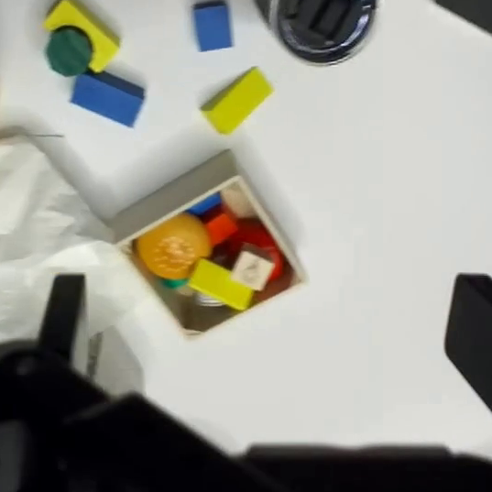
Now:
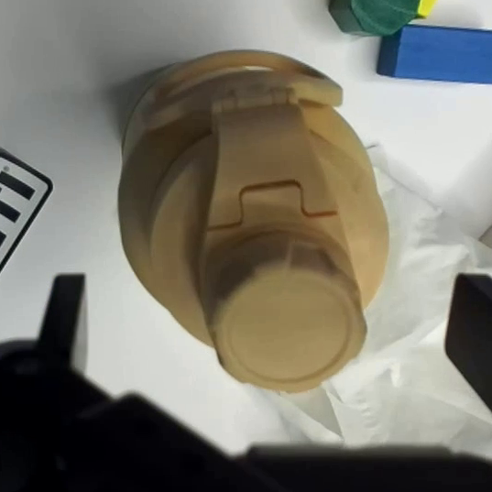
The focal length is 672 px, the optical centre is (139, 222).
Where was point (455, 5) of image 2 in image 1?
[134, 70]
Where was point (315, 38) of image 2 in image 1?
[38, 55]
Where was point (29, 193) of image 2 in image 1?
out of view
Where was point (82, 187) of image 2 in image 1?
out of view
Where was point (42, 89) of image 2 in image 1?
out of view
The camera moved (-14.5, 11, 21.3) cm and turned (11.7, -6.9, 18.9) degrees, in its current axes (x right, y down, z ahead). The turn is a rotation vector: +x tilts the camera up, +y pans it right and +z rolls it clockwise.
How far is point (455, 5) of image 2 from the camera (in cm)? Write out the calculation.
Match in image 1: (134, 70)
Lens distortion: small
Corrected for the turn = (134, 70) rotated by (-11.7, 6.9, -18.9) degrees = (187, 204)
Disparity in x = 187 − 455 = -268 px
Pixels from centre = 187 − 139 = 48 px
Depth = (focal length × move right − pixels from centre × move ahead) ÷ disparity = (672 × (-14.5) − 48 × 21.3) ÷ (-268) = (-9744 − 1022.4) ÷ (-268) = -10766.4 ÷ (-268) = 40.2 cm
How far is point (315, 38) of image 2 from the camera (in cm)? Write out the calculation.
Match in image 1: (38, 55)
Lens distortion: small
Corrected for the turn = (38, 55) rotated by (-11.7, 6.9, -18.9) degrees = (95, 221)
Disparity in x = 95 − 315 = -220 px
Pixels from centre = 95 − 139 = -44 px
Depth = (focal length × move right − pixels from centre × move ahead) ÷ disparity = (672 × (-14.5) − (-44) × 21.3) ÷ (-220) = (-9744 − (-937.2)) ÷ (-220) = -8806.8 ÷ (-220) = 40.0 cm
